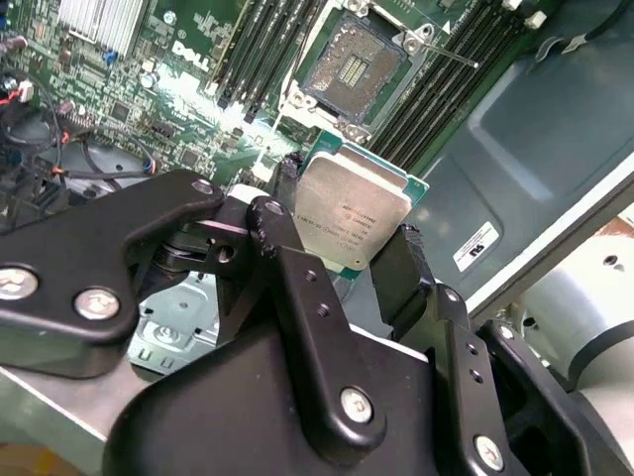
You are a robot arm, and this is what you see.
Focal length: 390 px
Guess how far the cpu seen at (354, 203) is from the lens.
Answer:
About 0.144 m.
The spot at pixel (262, 49) is how far from the camera?
Answer:
About 0.263 m.
Can you see whether the spot at pixel (266, 218) or the case wall seen at (535, 129) is farther from the camera?
Answer:
The case wall seen at (535, 129).
how about the white label seen at (475, 247), is it farther than 0.4 m from the camera
Answer:
No.
Now determine: the spot at pixel (553, 383) or the spot at pixel (547, 113), which is farther from the camera?
Answer:
The spot at pixel (547, 113).
What's farther from the viewpoint: the spot at pixel (439, 133) or the spot at pixel (116, 25)?
Answer:
The spot at pixel (439, 133).
The spot at pixel (426, 52) is how far from the camera?
Answer:
About 0.264 m.
Estimate, in the real 3D scene, the distance from the spot at pixel (116, 25) to the cpu seen at (354, 203).
Answer:
About 0.216 m.
